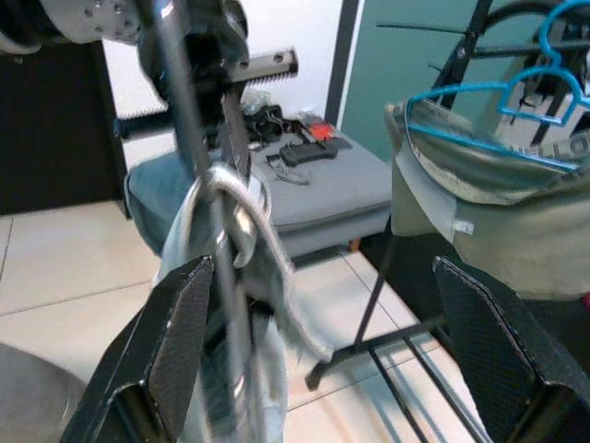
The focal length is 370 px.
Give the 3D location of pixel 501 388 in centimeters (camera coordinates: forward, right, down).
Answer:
(7.5, 4.3, 3.6)

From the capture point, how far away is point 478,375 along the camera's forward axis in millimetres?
84

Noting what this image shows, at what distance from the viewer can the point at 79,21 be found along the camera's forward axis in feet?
0.795

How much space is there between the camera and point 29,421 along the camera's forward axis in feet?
1.202

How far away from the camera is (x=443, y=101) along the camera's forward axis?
1.859 ft

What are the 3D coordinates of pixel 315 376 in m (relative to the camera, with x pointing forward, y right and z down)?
(0.908, 0.051, 0.400)

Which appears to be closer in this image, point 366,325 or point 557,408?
point 557,408

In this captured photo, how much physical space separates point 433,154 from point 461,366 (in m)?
0.463

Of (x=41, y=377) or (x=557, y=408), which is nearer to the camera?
(x=557, y=408)

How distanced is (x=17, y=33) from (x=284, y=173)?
0.943 metres

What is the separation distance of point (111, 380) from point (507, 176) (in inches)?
20.69

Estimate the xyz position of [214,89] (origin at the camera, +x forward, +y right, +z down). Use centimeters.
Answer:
(19.4, -4.2, -6.6)

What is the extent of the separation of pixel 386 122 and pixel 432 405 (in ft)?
2.475

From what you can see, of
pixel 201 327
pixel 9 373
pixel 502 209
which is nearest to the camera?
pixel 201 327

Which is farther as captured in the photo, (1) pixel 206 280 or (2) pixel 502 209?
(2) pixel 502 209

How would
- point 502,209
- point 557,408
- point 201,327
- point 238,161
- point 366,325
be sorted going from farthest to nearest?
point 366,325 → point 502,209 → point 238,161 → point 201,327 → point 557,408

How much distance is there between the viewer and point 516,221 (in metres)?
0.491

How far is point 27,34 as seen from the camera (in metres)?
0.247

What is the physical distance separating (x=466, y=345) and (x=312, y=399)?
3.131ft

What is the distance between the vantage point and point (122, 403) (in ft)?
0.208

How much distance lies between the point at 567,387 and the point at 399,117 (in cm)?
50.0

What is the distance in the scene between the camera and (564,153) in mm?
458

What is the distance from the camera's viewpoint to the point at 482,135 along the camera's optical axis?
0.479 metres
